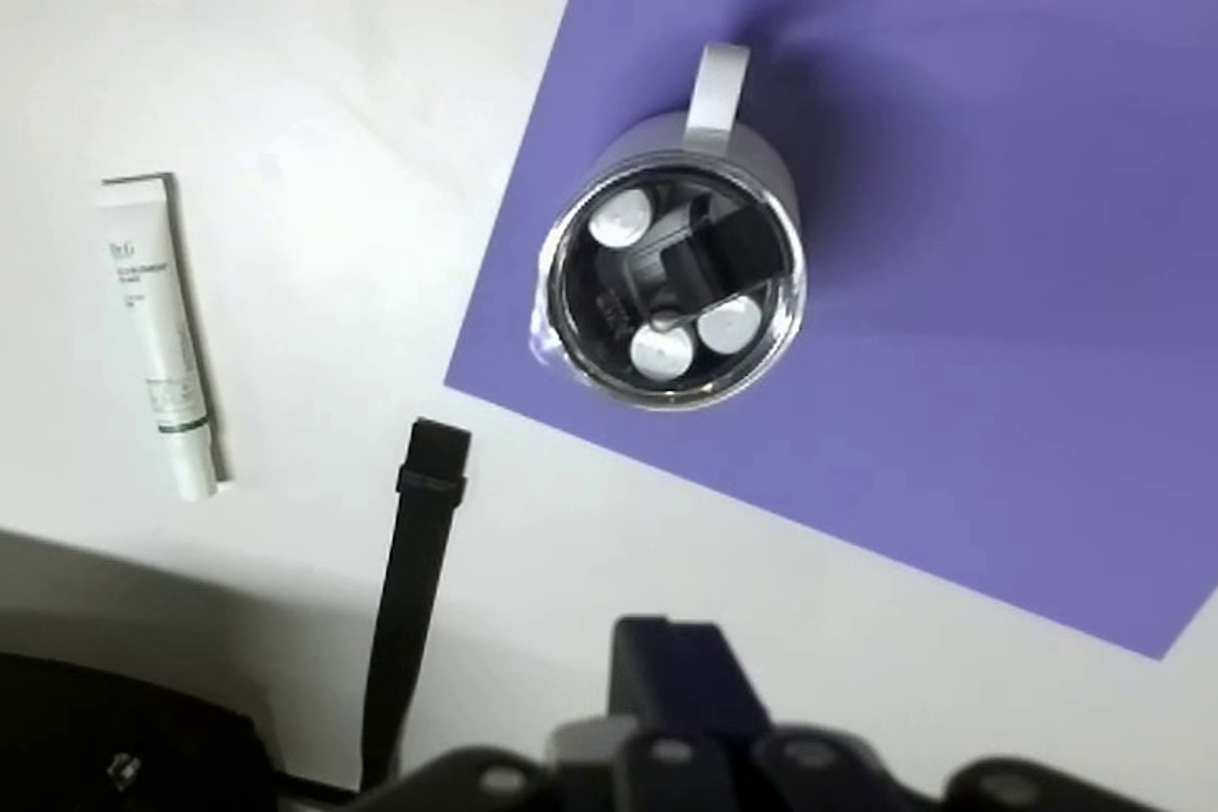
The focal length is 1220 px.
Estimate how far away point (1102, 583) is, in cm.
51.1
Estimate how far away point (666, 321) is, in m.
0.406
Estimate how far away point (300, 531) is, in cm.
58.7
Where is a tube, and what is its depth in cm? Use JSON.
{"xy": [152, 320], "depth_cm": 53.3}
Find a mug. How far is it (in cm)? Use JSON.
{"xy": [679, 285], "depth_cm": 39.8}
